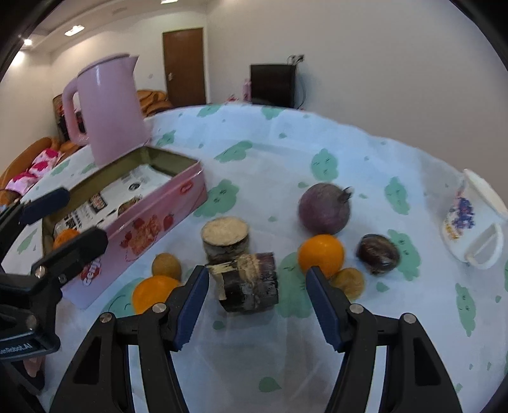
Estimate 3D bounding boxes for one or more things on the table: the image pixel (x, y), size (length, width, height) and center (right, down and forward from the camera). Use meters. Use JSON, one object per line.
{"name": "dark brown chestnut", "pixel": [379, 255], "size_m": [0.037, 0.031, 0.024], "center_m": [0.105, 0.044, 0.142]}

